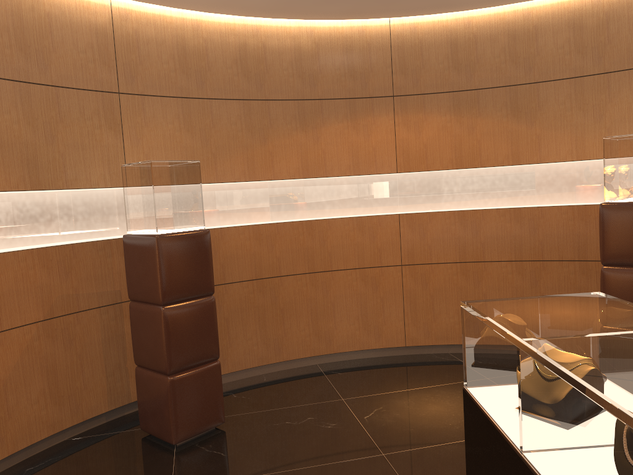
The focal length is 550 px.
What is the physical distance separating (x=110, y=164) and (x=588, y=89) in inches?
163

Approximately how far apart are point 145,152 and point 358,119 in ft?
6.70

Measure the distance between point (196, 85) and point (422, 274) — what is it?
2.80 metres

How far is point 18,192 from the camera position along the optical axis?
3.74 m

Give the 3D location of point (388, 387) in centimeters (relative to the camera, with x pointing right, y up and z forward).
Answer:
(62, -130, 474)

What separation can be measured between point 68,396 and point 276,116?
294 centimetres

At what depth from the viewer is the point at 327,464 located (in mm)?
3478

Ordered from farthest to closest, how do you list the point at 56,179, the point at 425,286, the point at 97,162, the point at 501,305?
the point at 425,286
the point at 97,162
the point at 56,179
the point at 501,305

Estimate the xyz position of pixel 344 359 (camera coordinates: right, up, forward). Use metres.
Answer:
(0.28, -1.24, 5.56)

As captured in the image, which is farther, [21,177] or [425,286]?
[425,286]

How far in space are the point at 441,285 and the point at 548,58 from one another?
7.67 feet

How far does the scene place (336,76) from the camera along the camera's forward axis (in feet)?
17.3

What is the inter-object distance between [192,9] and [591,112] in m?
3.61

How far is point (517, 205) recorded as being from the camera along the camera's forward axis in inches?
207

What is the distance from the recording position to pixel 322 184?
17.5 ft

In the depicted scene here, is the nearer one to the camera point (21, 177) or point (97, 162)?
point (21, 177)

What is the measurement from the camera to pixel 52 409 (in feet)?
12.9

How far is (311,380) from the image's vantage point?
503 centimetres

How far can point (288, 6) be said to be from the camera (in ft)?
15.4

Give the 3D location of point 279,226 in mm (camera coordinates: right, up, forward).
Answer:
(-350, 103, 5221)

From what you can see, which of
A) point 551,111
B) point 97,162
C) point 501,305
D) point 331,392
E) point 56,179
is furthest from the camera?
point 551,111

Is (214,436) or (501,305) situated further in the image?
(214,436)

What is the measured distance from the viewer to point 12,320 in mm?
3685
